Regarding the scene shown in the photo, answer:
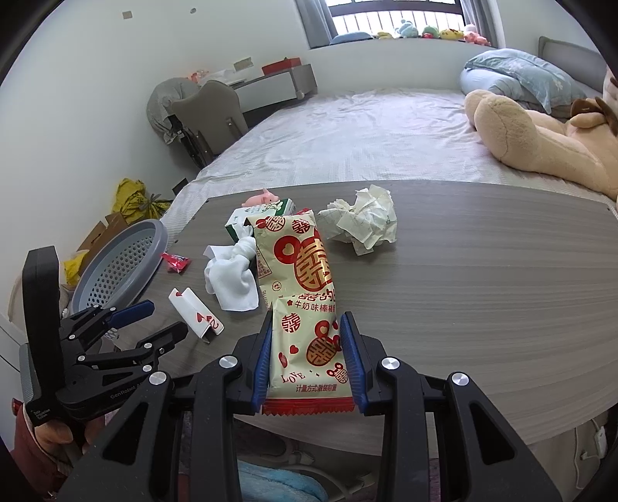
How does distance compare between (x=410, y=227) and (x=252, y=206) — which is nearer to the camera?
(x=410, y=227)

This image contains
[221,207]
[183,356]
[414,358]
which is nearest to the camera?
[414,358]

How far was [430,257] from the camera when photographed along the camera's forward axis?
20.3 centimetres

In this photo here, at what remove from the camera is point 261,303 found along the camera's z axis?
22.0 centimetres

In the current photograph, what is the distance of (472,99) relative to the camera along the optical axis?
0.52 meters

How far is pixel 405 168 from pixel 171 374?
567 millimetres

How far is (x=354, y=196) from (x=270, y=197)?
110mm

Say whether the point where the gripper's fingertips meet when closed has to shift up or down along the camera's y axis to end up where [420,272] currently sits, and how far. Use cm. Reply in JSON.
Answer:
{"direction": "up", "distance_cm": 2.5}

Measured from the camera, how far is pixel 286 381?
0.291 feet

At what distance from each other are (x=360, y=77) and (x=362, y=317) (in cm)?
175.1

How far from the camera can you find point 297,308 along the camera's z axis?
11.1 cm

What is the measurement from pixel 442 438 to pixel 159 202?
5.287ft

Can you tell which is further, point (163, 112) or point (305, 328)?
point (163, 112)

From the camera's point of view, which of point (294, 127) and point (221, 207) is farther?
point (294, 127)

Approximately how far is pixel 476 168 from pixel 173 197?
6.053 feet

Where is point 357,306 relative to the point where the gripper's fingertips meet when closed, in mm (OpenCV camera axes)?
(38, 3, 62)

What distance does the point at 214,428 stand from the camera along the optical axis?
0.148 ft

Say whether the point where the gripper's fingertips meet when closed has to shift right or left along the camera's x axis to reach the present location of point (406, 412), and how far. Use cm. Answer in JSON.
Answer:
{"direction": "right", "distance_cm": 2.5}

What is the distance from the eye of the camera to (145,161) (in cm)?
126.1

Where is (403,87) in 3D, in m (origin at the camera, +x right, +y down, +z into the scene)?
(0.653, -1.193, 1.234)

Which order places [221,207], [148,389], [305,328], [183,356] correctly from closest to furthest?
1. [148,389]
2. [305,328]
3. [183,356]
4. [221,207]

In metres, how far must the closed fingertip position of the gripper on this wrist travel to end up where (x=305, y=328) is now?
0.02

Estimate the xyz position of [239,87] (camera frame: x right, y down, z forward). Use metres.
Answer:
(-0.441, -1.081, 1.168)

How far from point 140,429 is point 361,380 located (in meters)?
0.07

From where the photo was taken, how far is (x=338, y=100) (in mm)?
1170

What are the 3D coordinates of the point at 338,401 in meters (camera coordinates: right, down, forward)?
(0.013, 0.063, 0.092)

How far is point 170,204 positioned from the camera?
1293mm
